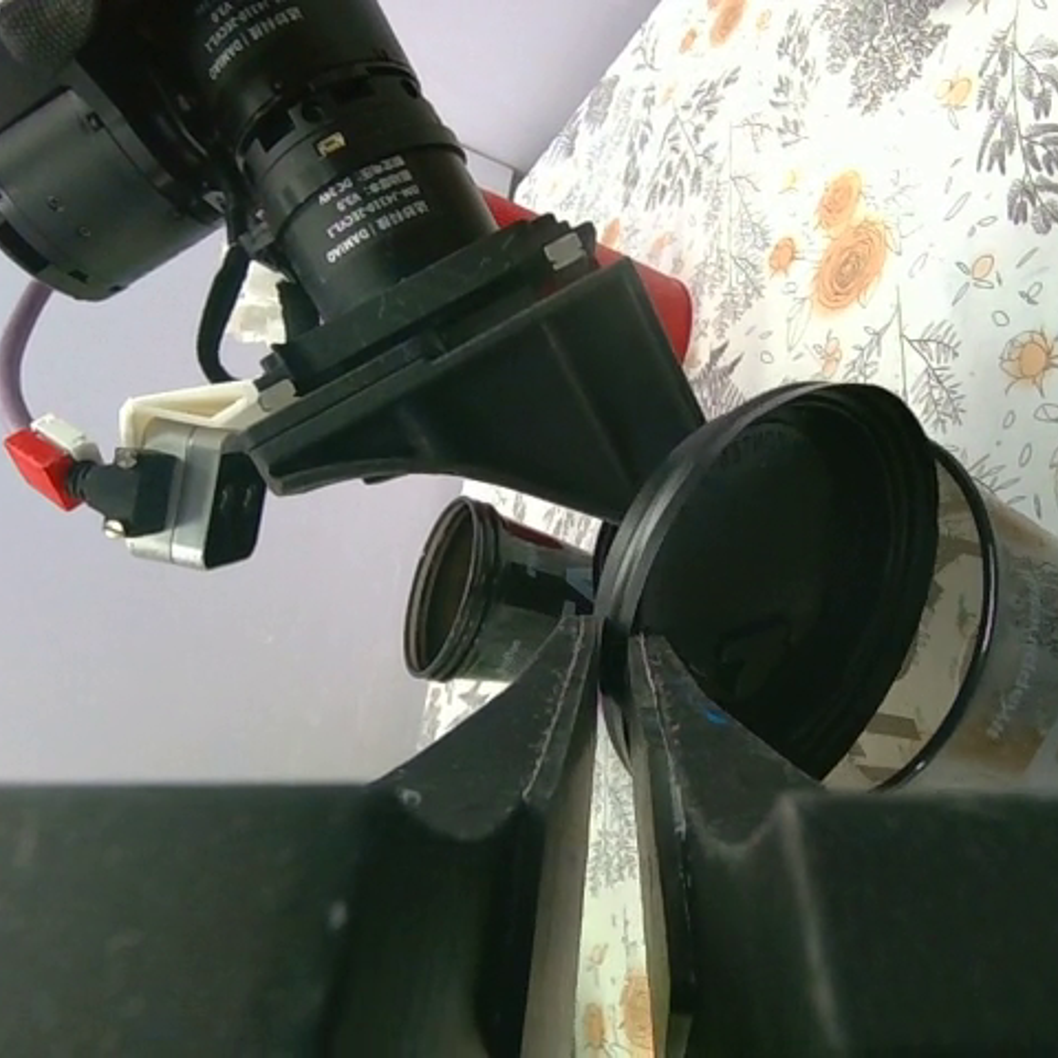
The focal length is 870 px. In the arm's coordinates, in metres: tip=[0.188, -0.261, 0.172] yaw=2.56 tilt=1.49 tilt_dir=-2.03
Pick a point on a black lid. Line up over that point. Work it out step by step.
Black lid: pixel (776, 549)
Going straight down, the gripper lands at: (857, 706)
Gap right in the picture: about 0.004 m
Gap up in the picture: about 0.029 m
Picture right, in the arm's axes = (cos(yaw), sin(yaw)) = (cos(2.56), sin(2.56)) = (-0.836, 0.549)
Picture up, in the arm's axes = (-sin(yaw), cos(yaw)) = (-0.549, -0.836)
Move = gap right * picture right + gap up * picture up = 0.004 * (-0.836, 0.549) + 0.029 * (-0.549, -0.836) = (-0.019, -0.022) m
Target = tip + move = (0.188, -0.261) + (-0.019, -0.022) = (0.169, -0.283) m
Distance to move = sqrt((-0.019)^2 + (-0.022)^2) = 0.029 m
Lined up already (within 0.02 m)? 0.029 >= 0.02, so no
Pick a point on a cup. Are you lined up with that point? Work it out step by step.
Cup: pixel (497, 583)
Going straight down, the gripper lands at: (857, 706)
Gap right in the picture: about -0.197 m
Gap up in the picture: about 0.118 m
Picture right, in the arm's axes = (cos(yaw), sin(yaw)) = (cos(2.56), sin(2.56)) = (-0.836, 0.549)
Picture up, in the arm's axes = (-sin(yaw), cos(yaw)) = (-0.549, -0.836)
Move = gap right * picture right + gap up * picture up = -0.197 * (-0.836, 0.549) + 0.118 * (-0.549, -0.836) = (0.100, -0.207) m
Target = tip + move = (0.188, -0.261) + (0.100, -0.207) = (0.288, -0.468) m
Distance to move = sqrt(0.100^2 + (-0.207)^2) = 0.230 m
Lined up (within 0.02 m)? 0.230 >= 0.02, so no
